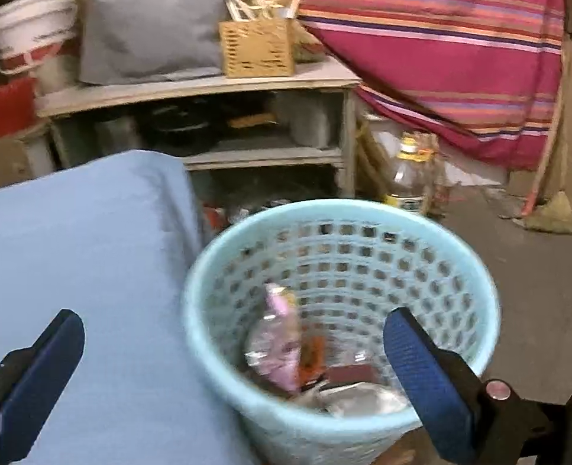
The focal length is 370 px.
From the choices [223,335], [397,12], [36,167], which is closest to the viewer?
[223,335]

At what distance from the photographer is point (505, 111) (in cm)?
113.9

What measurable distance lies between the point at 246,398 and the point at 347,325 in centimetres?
27.3

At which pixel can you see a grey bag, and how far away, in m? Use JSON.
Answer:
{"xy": [154, 18], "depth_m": 0.716}

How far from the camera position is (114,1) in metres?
0.695

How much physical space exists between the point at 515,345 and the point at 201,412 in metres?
0.897

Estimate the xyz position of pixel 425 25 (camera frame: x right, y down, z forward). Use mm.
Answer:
(465, -634, 960)

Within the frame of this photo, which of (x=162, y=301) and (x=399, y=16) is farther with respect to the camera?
(x=399, y=16)

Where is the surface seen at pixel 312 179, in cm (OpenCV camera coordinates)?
(8.5, -16.8, 116.4)

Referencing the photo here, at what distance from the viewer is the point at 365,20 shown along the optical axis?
951 millimetres

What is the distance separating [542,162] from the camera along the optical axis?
1.160 metres

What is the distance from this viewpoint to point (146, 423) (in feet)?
0.652

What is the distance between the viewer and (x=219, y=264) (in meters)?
0.315

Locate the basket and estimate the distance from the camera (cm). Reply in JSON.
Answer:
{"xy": [340, 249], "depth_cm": 40.3}

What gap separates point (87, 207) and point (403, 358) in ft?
1.470

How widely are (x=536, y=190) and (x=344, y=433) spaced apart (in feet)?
4.637

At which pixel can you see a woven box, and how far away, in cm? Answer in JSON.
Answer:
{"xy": [257, 48], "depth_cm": 71.9}

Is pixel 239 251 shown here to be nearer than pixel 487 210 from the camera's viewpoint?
Yes

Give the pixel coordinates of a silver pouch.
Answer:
(361, 403)

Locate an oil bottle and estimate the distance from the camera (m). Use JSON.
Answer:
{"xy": [408, 184], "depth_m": 1.062}

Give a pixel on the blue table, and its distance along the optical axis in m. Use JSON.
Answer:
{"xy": [23, 278], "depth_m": 0.313}

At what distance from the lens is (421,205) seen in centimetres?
108.4

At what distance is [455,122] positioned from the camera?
116.2cm
